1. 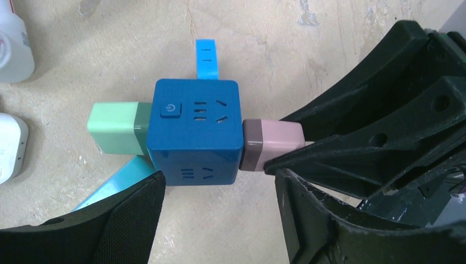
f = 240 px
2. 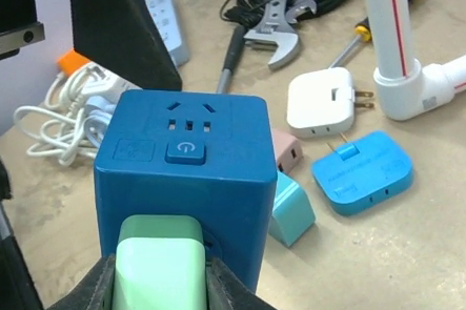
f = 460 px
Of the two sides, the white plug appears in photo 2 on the right.
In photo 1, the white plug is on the left.
